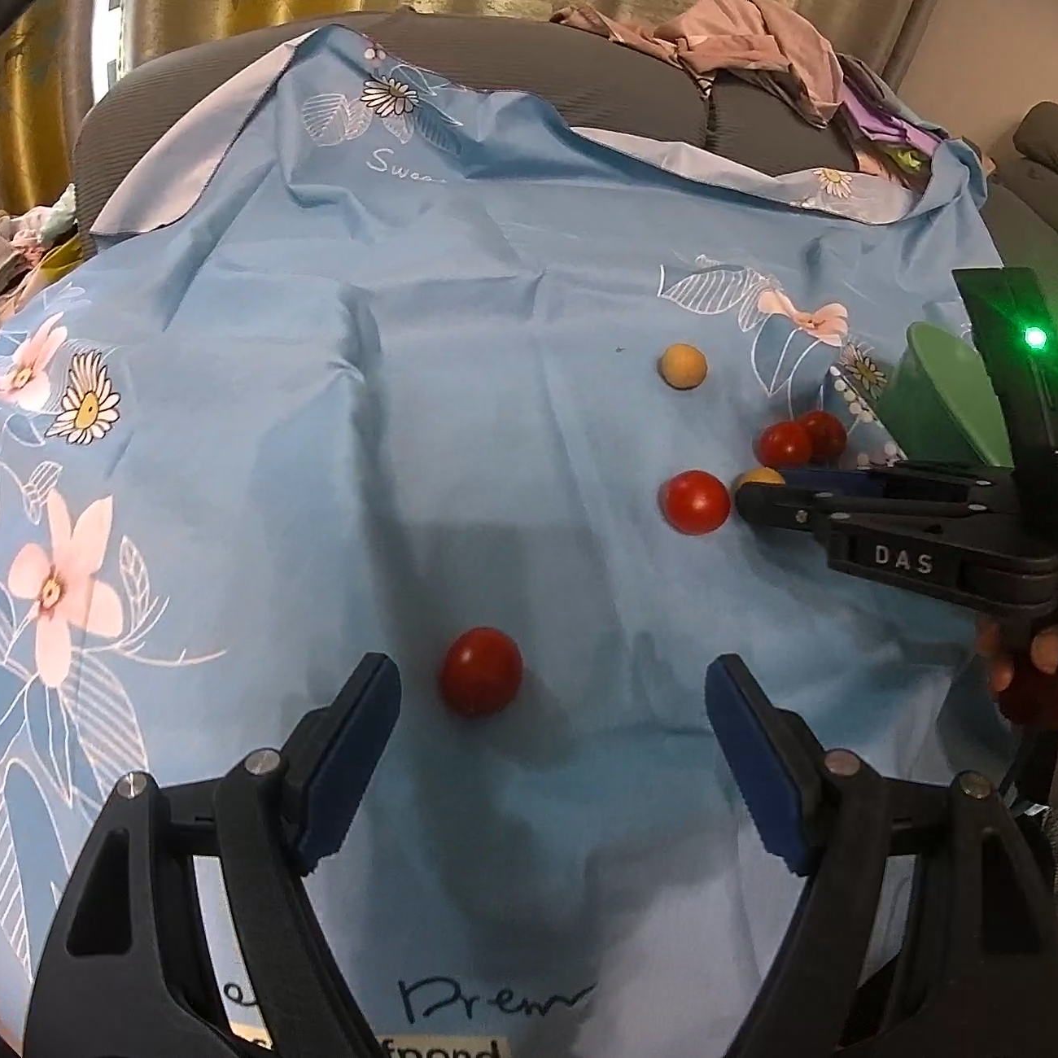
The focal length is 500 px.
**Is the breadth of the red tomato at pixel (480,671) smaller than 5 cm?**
Yes.

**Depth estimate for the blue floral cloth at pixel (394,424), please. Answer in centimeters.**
21.7

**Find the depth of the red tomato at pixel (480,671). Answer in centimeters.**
14.8

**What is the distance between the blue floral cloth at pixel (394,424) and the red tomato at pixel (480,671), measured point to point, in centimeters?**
12.6

